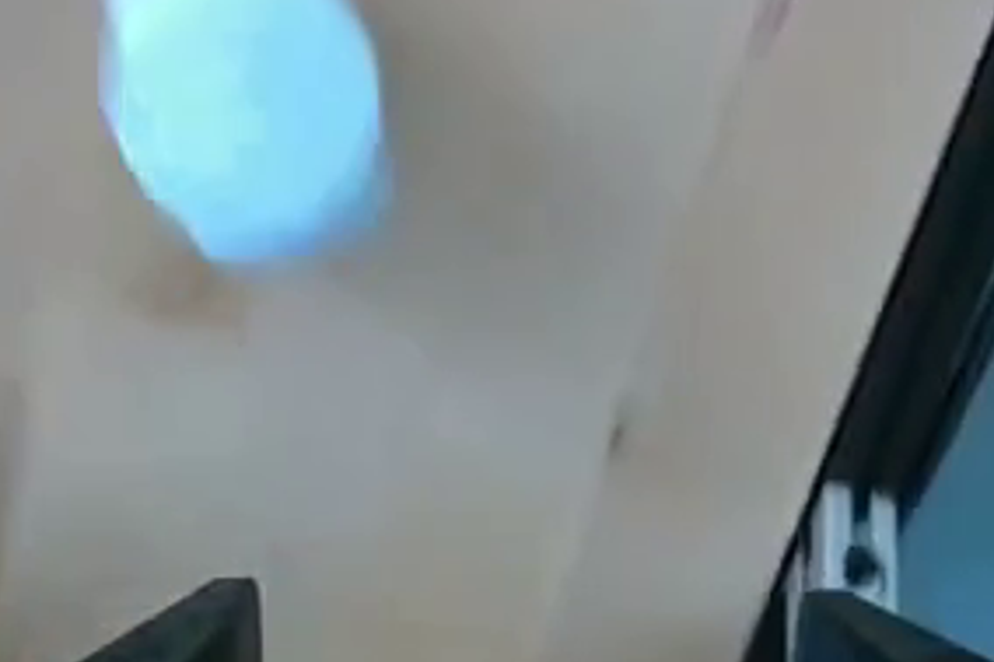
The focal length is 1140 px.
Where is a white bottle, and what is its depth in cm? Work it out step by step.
Position in the image: (236, 57)
Edges: (117, 134), (372, 48)
Size in pixels = √((372 - 117)² + (134 - 48)²) = 269 px
True size ≈ 3.9 cm
Distance = focal length × true size / size in pixels = 1140 × 3.9 / 269 = 16.5 cm
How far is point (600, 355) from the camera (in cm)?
26.4
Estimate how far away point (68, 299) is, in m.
0.252
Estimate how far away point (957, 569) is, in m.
1.185
